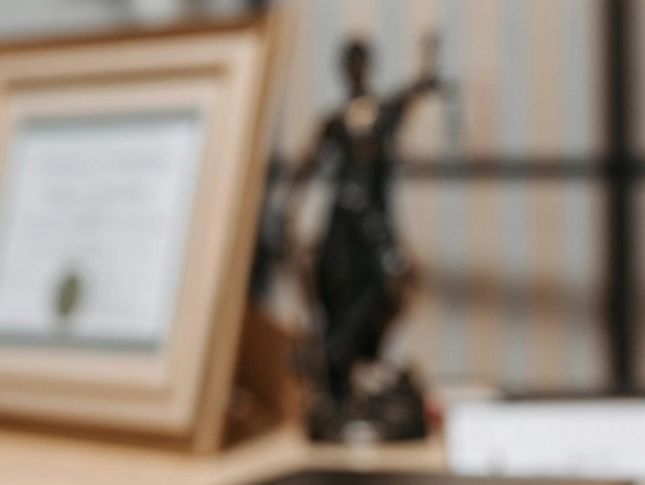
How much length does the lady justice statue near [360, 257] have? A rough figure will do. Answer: About 26cm, I think.
